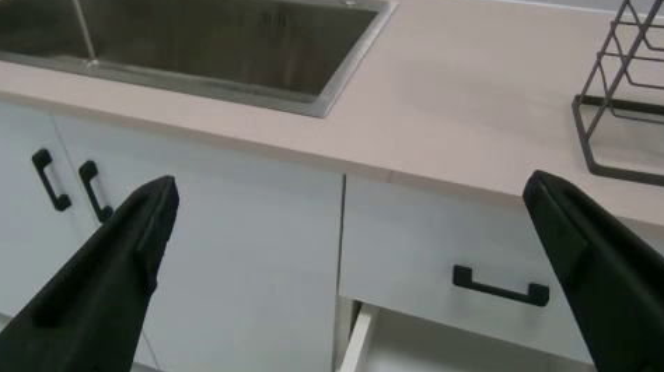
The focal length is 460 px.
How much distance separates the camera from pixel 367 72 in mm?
633

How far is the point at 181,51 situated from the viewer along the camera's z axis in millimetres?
955

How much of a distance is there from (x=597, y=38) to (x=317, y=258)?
58.1cm

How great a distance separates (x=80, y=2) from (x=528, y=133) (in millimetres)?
908

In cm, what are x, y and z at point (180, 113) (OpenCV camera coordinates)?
(-17.4, -8.1, 52.3)

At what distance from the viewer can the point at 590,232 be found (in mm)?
106

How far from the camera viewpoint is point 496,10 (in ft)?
2.820

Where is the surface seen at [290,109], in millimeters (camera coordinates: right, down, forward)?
(-50, -87, 540)

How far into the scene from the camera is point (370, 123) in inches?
20.65

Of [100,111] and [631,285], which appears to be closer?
[631,285]

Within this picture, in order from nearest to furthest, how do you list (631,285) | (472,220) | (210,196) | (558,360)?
(631,285) < (472,220) < (210,196) < (558,360)

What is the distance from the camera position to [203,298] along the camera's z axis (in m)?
0.716

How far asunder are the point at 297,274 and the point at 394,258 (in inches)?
5.62

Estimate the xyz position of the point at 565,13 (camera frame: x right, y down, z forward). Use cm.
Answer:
(41.5, -30.8, 85.6)

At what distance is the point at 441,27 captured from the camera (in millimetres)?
783

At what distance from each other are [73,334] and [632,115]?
2.099ft

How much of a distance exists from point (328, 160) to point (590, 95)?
349mm

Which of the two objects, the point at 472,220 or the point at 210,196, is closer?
the point at 472,220

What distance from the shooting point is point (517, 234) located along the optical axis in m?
0.479

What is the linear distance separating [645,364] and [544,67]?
25.81 inches

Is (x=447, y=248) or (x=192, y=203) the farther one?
(x=192, y=203)

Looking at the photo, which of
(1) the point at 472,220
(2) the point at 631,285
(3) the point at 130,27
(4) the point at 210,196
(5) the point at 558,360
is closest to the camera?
(2) the point at 631,285

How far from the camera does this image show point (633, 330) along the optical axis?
0.284 feet
